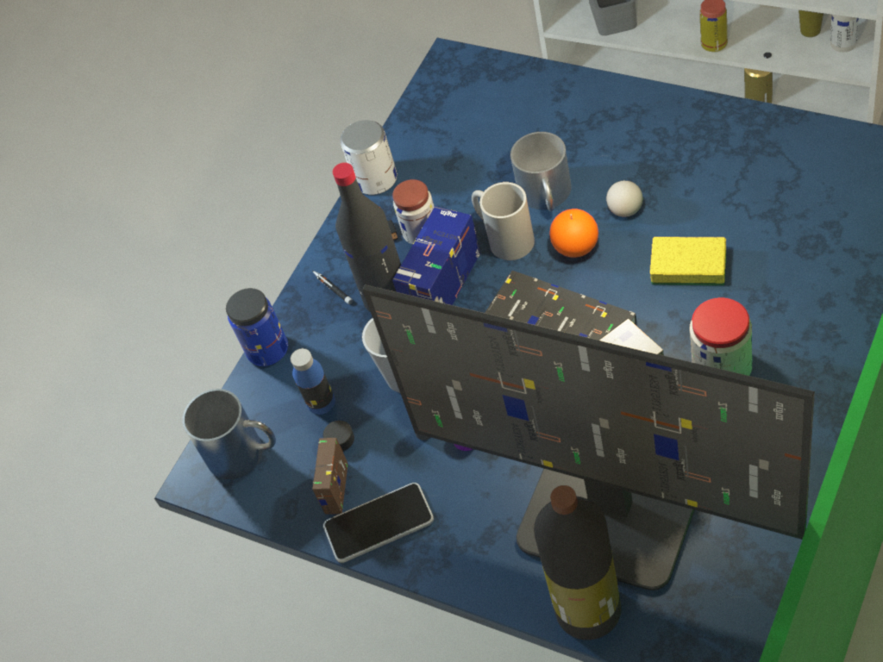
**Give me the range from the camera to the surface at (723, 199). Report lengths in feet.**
7.4ft.

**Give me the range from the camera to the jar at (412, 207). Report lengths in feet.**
7.4ft.

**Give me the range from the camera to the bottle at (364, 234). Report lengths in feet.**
6.9ft.

